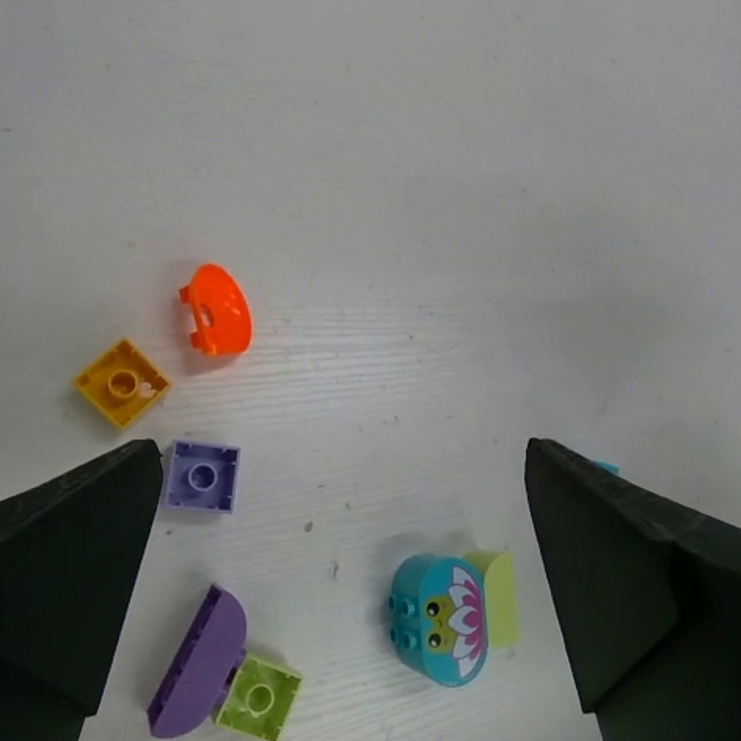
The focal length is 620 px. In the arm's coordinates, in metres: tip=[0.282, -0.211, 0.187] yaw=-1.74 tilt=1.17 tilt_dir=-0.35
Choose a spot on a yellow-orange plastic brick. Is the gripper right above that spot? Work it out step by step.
Yellow-orange plastic brick: at (123, 383)
Where the gripper would land: (224, 496)
Error right in the image ≈ -0.048 m
Error up in the image ≈ 0.052 m
Image right, in the arm's axes = (cos(yaw), sin(yaw)) = (cos(-1.74), sin(-1.74)) = (-0.168, -0.986)
Image up, in the arm's axes = (-sin(yaw), cos(yaw)) = (0.986, -0.168)
Move = error right × image right + error up × image up = -0.048 × (-0.168, -0.986) + 0.052 × (0.986, -0.168) = (0.059, 0.039) m
Goal = tip + move = (0.282, -0.211) + (0.059, 0.039) = (0.341, -0.172) m
Length of the move = √(0.059² + 0.039²) = 0.071 m
Lined up (within 0.02 m)? 0.071 ≥ 0.02, so no
